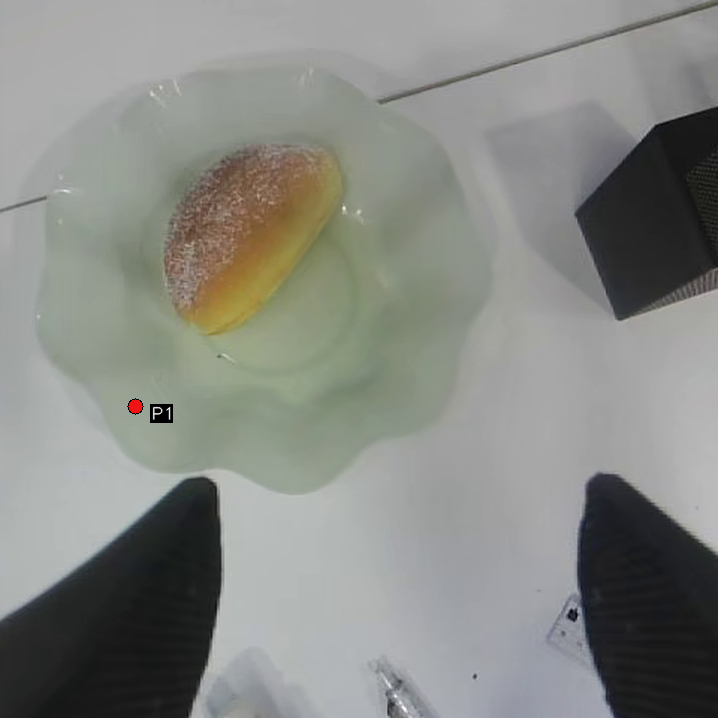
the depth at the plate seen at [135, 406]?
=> It's 35.5 cm away.
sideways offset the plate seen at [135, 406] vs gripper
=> For the plate seen at [135, 406]: 12.5 cm to the left.
